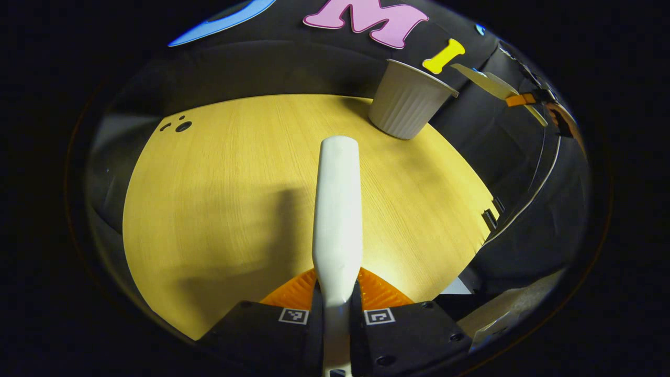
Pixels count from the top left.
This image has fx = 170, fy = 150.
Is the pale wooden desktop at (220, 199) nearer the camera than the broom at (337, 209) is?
nope
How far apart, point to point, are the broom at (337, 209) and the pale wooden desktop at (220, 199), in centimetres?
23.0
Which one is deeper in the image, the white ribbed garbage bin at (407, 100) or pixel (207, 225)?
white ribbed garbage bin at (407, 100)
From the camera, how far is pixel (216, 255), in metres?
0.189
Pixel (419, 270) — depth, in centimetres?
25.3
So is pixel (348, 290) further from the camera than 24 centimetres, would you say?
nope
